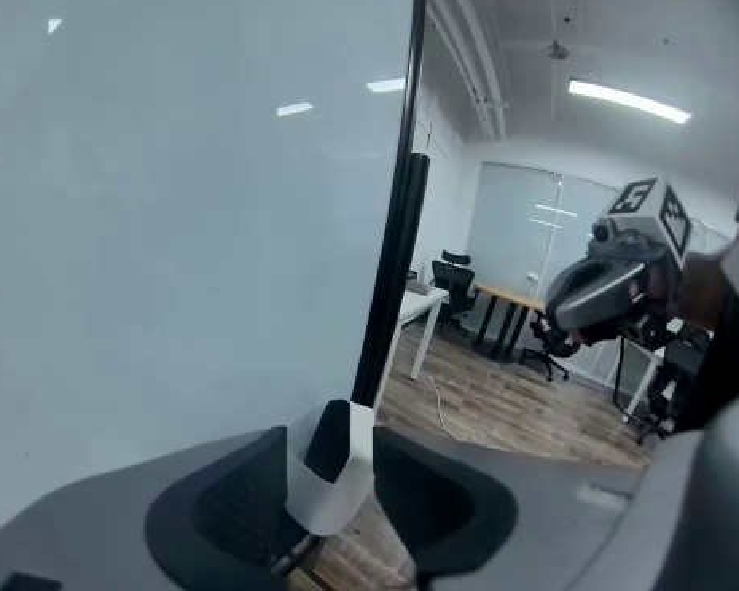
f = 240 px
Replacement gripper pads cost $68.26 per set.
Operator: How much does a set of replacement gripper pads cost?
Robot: A set of replacement gripper pads costs $68.26.
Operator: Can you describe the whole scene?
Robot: A gripper holds a white object in front of a large, shiny, pale panel with a dark edge. Behind it is an office with a wood-look floor, desks, black chairs and frosted glass panels. On the right, a hand holds another device topped with a cube showing black and white markers.
Operator: Could you estimate how far point (508, 212) is from the camera, in centimeters? Round it. Write numbers in words.
Robot: Three hundred four centimetres
Operator: At what distance from the camera does point (185, 292) appear, in centimeters? Round it. Write numbers in words.
Robot: Eight centimetres
Operator: Compute the depth of point (309, 356) in camera coordinates. Report lengths in centimeters. Round it. Write numbers in words.
Robot: Sixteen centimetres
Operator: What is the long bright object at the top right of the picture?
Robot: A ceiling light
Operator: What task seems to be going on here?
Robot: Someone seems to be using hand-held grippers to handle a small white object next to a large glossy panel.
Operator: Looking at this photo, is point (241, 254) farther from the camera than the point at pixel (325, 496)? True or false?
Robot: False
